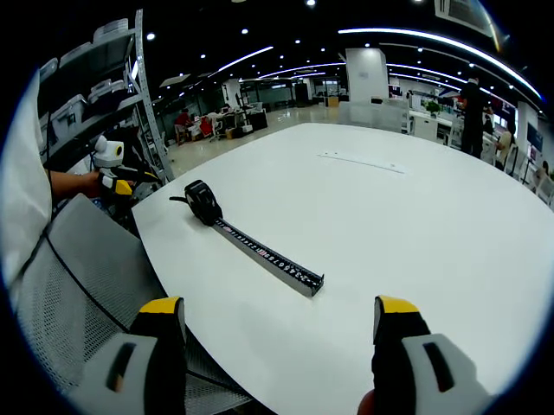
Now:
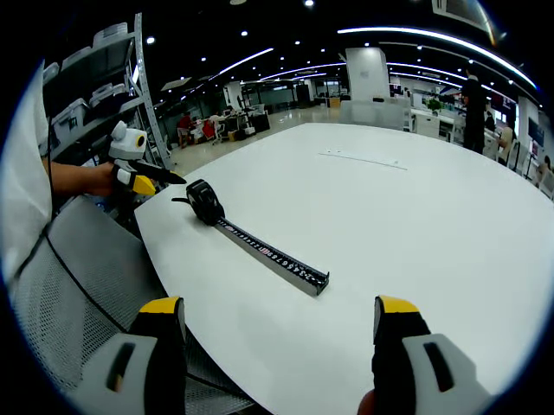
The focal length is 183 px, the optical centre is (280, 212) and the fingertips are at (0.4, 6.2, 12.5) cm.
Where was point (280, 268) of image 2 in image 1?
[277, 269]
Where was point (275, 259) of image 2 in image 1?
[272, 261]
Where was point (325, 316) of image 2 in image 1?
[321, 317]
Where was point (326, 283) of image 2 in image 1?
[321, 284]
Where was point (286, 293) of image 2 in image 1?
[282, 294]
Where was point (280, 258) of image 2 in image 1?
[276, 260]
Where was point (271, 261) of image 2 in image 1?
[268, 262]
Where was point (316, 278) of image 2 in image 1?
[311, 279]
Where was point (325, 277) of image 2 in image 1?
[320, 278]
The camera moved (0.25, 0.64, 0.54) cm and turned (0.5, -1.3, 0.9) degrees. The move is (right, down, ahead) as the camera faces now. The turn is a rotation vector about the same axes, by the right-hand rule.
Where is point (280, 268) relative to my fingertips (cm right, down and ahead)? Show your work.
Same point in image 1: (277, 269)
Lens distortion: small
Corrected for the turn = (277, 269) rotated by (-0.5, 1.3, -0.9) degrees = (282, 271)
Disparity in y = 271 − 268 = 3 px, too small to triangulate
Estimated depth ≈ 23.4 cm
Right of the camera ≈ 0.1 cm
Down from the camera ≈ 7.4 cm
Offset = (right, down, depth) − fingertips = (0.1, 7.4, 23.4) − (0.4, 6.2, 12.5) = (-0.3, 1.2, 10.9) cm
Would closing now pinch that exact spot? no
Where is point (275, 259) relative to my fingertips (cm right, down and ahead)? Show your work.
Same point in image 1: (272, 261)
Lens distortion: small
Corrected for the turn = (272, 261) rotated by (-0.5, 1.3, -0.9) degrees = (277, 263)
Disparity in y = 263 − 259 = 4 px, too small to triangulate
Estimated depth ≈ 24.6 cm
Right of the camera ≈ -0.6 cm
Down from the camera ≈ 6.5 cm
Offset = (right, down, depth) − fingertips = (-0.6, 6.5, 24.6) − (0.4, 6.2, 12.5) = (-1.0, 0.3, 12.1) cm
Would closing now pinch that exact spot? no
